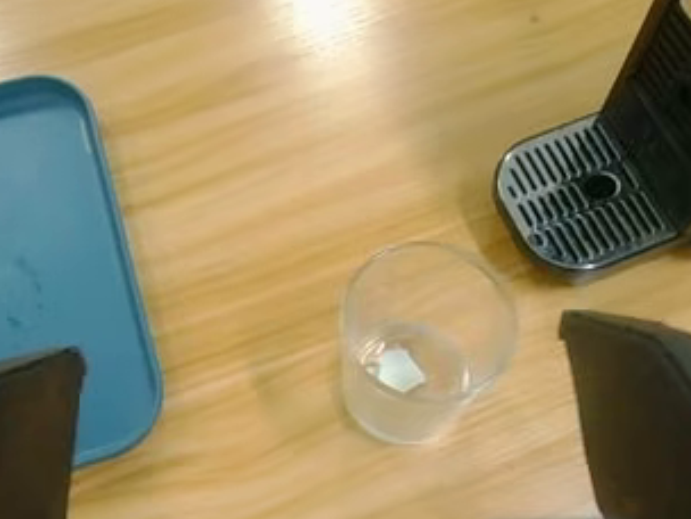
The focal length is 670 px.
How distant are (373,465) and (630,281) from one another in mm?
173

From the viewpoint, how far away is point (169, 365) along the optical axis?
346mm

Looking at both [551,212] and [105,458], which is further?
[551,212]

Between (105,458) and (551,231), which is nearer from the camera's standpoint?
(105,458)

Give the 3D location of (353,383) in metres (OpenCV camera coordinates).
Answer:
(0.004, 0.058, 0.314)

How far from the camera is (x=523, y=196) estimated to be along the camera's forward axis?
14.66 inches

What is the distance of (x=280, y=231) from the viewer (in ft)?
1.266

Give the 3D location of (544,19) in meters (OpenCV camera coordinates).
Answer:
(0.122, -0.144, 0.463)

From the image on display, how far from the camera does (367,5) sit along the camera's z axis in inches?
18.32

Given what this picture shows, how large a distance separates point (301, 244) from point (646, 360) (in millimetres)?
295

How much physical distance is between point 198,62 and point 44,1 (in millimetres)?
112

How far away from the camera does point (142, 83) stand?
432 millimetres

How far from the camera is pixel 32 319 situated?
35.4 centimetres

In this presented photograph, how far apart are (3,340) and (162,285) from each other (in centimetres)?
8.8

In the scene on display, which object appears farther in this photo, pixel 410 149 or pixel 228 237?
pixel 410 149

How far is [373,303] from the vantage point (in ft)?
1.166

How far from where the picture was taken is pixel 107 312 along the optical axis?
0.358 metres

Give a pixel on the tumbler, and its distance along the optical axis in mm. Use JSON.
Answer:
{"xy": [421, 344], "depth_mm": 354}
